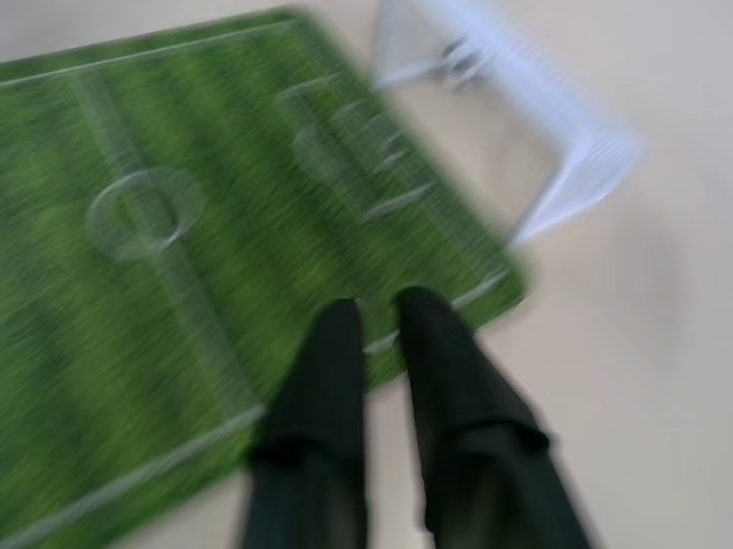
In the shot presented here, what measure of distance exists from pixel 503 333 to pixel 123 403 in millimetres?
132

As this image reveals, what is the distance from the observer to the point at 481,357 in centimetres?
7.1

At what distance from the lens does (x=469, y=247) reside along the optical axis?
186 millimetres

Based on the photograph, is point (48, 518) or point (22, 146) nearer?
point (48, 518)

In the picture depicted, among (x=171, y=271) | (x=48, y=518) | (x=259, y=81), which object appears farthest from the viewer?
(x=259, y=81)

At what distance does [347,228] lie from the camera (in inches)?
7.32

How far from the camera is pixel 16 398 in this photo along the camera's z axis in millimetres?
138

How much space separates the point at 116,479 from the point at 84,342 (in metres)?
0.047

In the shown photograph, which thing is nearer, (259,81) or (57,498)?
(57,498)

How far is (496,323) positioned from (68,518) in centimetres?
14.9

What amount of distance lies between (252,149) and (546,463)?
0.182m

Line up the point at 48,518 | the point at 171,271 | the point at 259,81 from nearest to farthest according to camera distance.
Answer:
the point at 48,518 < the point at 171,271 < the point at 259,81

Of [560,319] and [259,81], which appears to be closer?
[560,319]

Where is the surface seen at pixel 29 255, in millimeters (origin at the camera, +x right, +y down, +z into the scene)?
(-121, -7, 163)

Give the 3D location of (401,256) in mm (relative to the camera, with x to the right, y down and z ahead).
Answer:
(16, -7, 181)

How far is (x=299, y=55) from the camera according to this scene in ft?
0.802

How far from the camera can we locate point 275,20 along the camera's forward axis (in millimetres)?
261

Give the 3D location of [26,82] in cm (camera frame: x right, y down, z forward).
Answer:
(-15.6, -9.0, 20.9)

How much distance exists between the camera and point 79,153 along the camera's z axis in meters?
0.191

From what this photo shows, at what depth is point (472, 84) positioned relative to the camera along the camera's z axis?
0.245 metres

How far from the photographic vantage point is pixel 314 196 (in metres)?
0.193

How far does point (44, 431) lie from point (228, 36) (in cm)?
21.4
